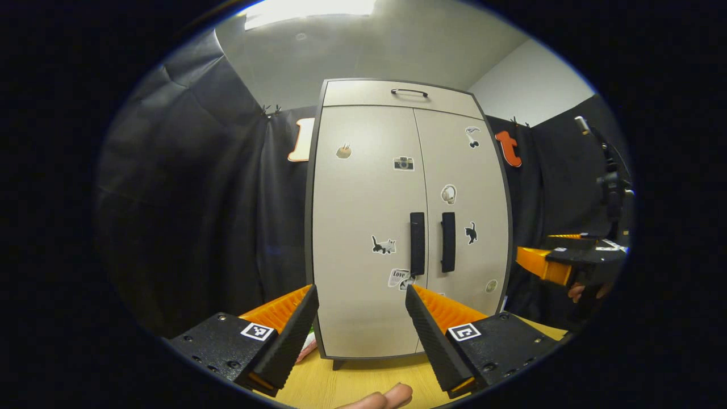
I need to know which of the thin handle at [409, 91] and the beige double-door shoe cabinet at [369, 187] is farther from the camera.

the thin handle

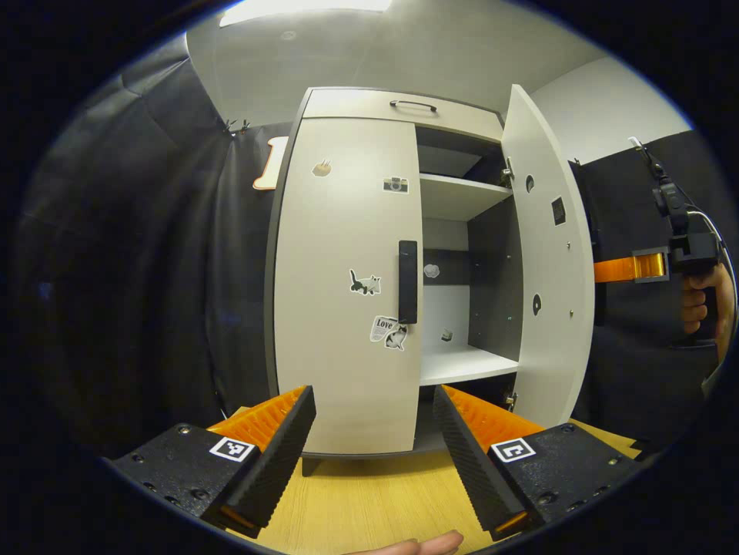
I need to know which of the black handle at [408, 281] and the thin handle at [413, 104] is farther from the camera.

the thin handle

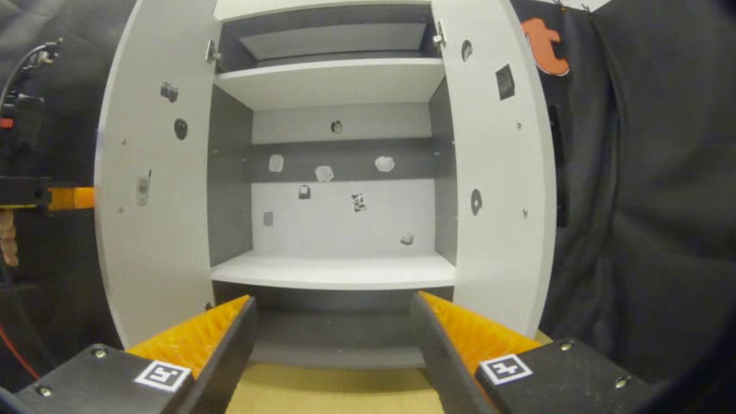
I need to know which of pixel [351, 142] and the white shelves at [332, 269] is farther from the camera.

pixel [351, 142]

